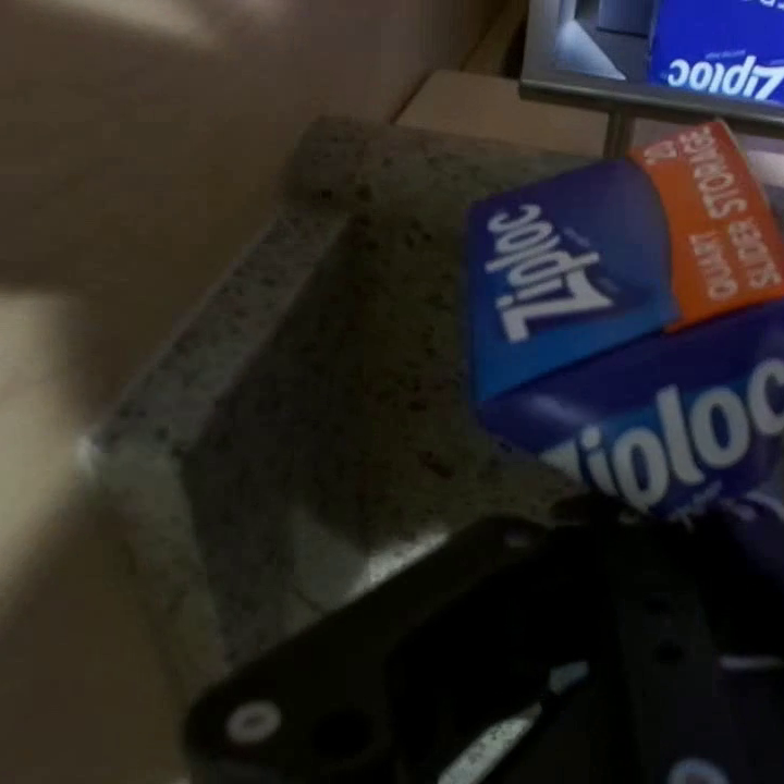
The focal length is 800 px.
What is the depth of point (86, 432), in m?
0.152
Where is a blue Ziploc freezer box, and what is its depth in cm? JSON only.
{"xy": [642, 311], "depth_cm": 11.9}
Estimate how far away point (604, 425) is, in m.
0.119
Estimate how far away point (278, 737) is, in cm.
8.3
